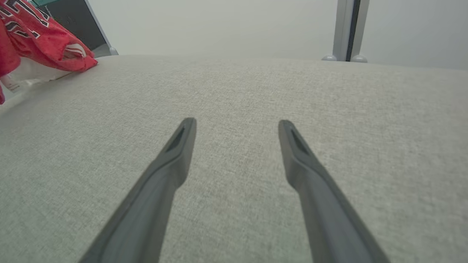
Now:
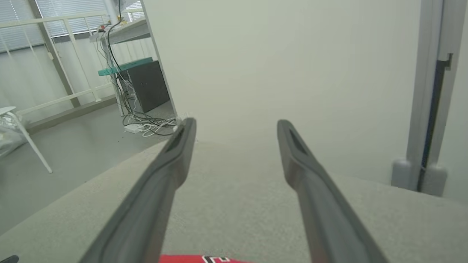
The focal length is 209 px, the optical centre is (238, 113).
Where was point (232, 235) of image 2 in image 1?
[144, 103]
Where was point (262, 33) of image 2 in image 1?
out of view
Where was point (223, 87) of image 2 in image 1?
[153, 1]
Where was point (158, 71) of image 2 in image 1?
[84, 5]
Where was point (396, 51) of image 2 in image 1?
out of view
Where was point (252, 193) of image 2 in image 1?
[172, 74]
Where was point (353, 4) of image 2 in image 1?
out of view
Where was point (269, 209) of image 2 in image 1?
[186, 81]
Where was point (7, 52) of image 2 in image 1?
out of view
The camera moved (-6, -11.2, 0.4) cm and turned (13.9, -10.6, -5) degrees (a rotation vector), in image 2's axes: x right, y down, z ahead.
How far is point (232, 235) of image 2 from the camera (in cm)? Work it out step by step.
In image 1: (144, 103)
Lens distortion: small
Without the rotation = (144, 103) rotated by (-13.9, 10.6, 5) degrees = (186, 147)
Parallax in y = 147 - 235 = -88 px
Pixels from centre = 147 - 113 = 34 px
Depth = (focal length * move down - pixels from centre * move ahead) / parallax = (209 * (-11.2) - 34 * 0.4) / (-88) = (-2340.8 - 13.6) / (-88) = -2354.4 / (-88) = 26.8 cm
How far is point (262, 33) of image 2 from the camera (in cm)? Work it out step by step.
In image 1: out of view, so can't triangulate
Estimated depth ≈ 61.8 cm
